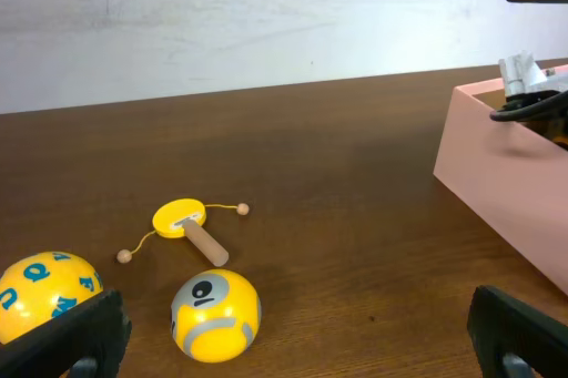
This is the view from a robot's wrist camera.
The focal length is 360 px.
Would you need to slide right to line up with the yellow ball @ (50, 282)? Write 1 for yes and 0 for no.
0

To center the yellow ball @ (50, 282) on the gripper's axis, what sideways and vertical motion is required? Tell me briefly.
Go 0.157 meters to the left and 0.084 meters down.

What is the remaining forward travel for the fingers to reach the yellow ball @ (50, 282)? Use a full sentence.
The along-axis distance from the fingertips to the yellow ball @ (50, 282) works out to 0.101 meters.

